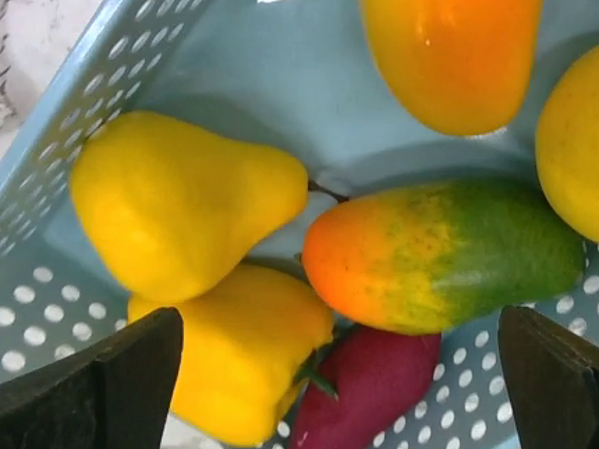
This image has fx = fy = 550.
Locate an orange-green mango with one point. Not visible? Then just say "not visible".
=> (446, 254)
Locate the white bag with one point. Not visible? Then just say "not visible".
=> not visible
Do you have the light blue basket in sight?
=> yes
